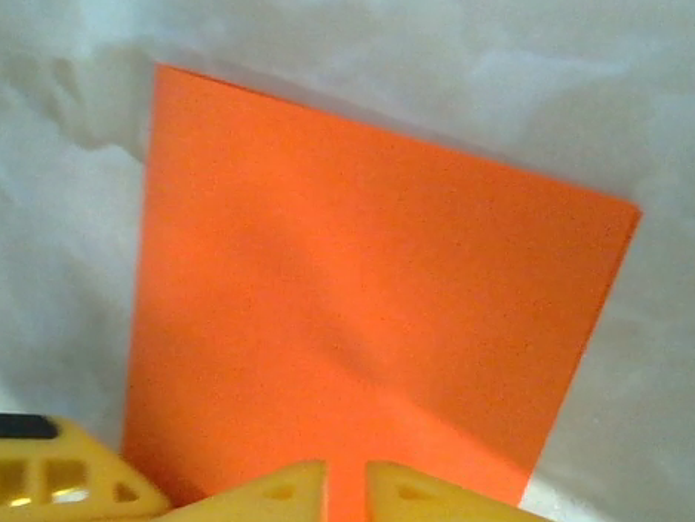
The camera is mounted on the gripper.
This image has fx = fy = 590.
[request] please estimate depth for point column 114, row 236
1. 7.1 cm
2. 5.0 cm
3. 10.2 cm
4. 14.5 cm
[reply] 4
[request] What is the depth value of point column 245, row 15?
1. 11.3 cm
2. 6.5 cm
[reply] 1
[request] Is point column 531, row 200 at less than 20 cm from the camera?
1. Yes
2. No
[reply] 1
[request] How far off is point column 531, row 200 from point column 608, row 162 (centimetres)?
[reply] 1.2 cm
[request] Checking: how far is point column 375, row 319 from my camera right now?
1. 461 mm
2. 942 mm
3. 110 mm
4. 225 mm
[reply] 3
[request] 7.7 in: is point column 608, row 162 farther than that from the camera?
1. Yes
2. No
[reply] 2
